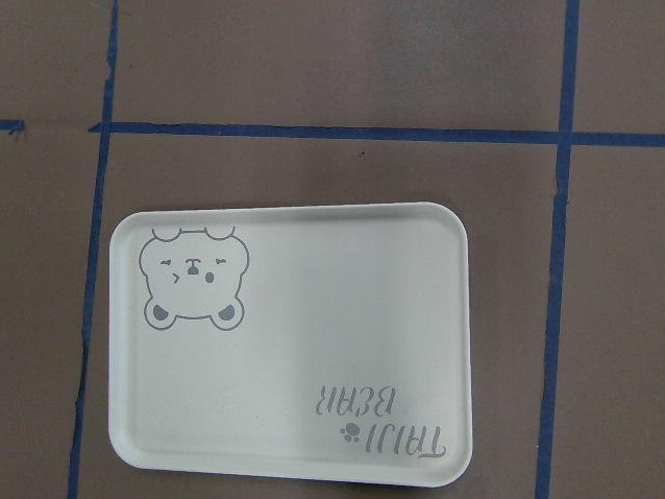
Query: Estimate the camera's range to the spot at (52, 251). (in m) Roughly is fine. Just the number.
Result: 0.46
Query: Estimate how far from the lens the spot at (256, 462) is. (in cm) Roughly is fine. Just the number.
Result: 41
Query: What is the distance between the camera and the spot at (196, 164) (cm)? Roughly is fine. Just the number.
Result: 43
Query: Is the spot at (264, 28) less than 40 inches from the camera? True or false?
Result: True.
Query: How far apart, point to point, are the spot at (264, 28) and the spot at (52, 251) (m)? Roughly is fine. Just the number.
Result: 0.29
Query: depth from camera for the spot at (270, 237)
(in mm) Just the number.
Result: 417
